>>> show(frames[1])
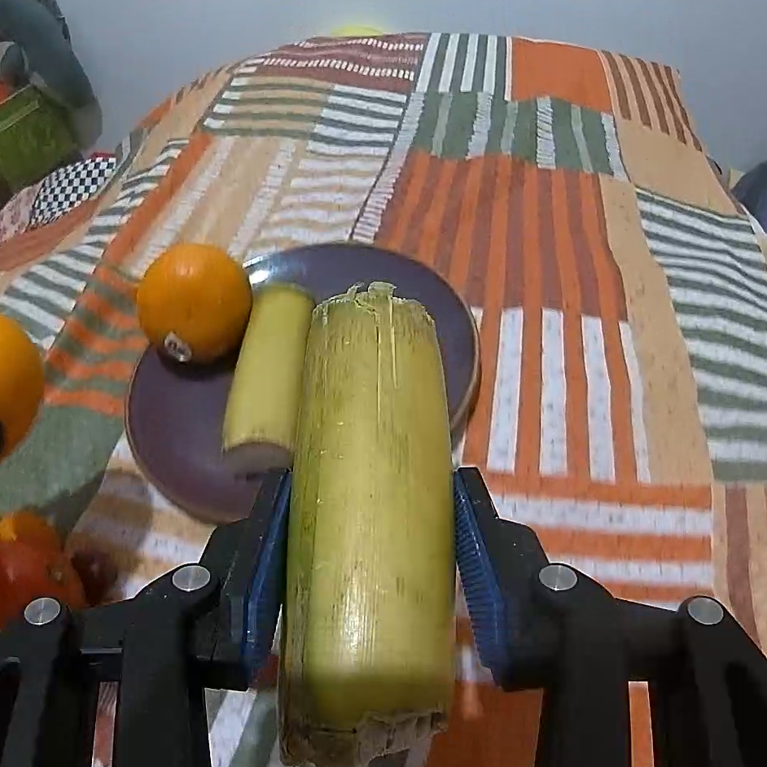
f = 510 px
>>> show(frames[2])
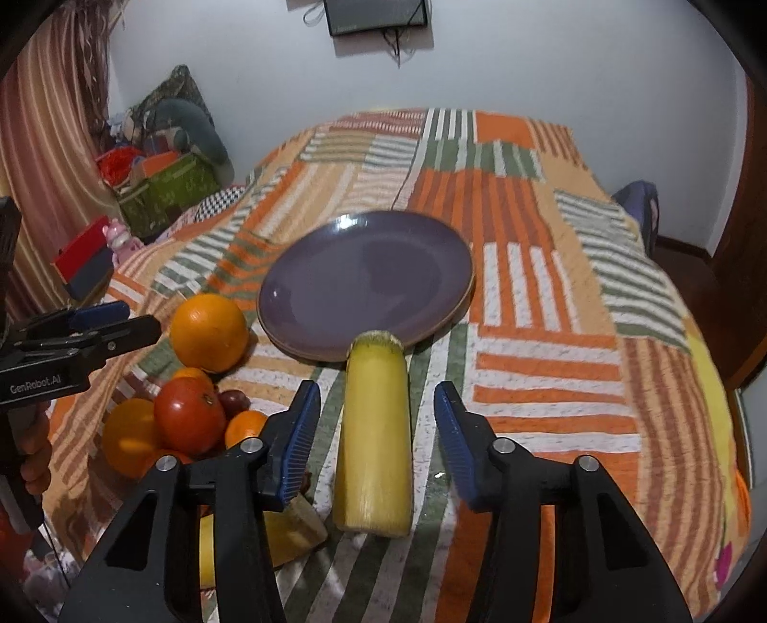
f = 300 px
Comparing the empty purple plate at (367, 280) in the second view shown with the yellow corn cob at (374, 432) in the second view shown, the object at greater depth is the empty purple plate.
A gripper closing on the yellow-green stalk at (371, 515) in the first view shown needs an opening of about 3.4 cm.
